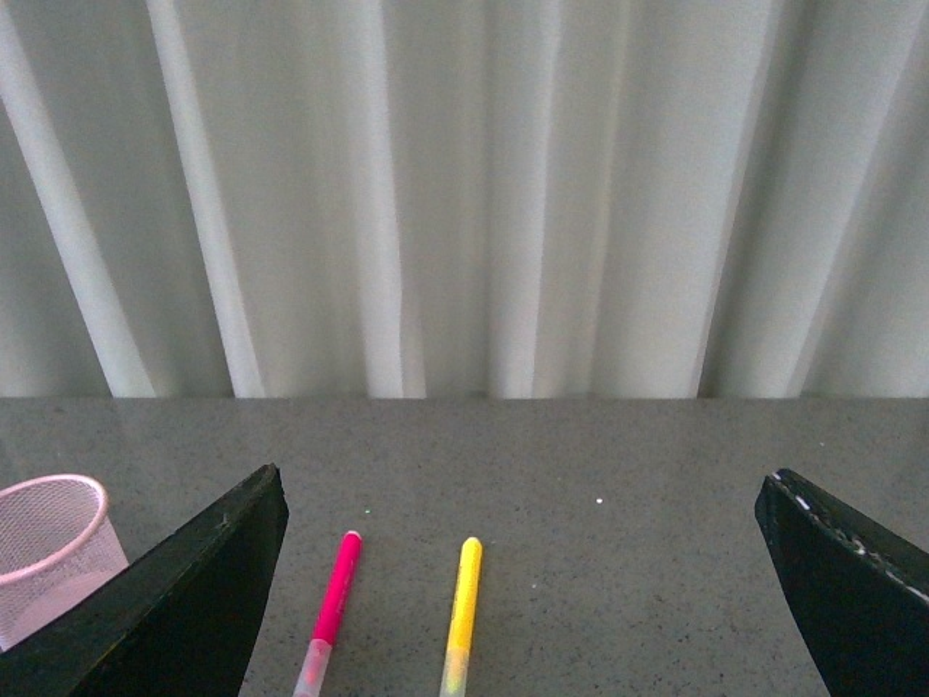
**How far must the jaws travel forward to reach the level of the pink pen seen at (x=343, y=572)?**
210 millimeters

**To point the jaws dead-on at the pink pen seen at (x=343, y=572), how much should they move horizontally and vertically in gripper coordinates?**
Left 98 millimeters, down 280 millimeters

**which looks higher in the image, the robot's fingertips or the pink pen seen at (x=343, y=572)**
The robot's fingertips

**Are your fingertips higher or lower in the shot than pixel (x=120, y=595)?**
Higher

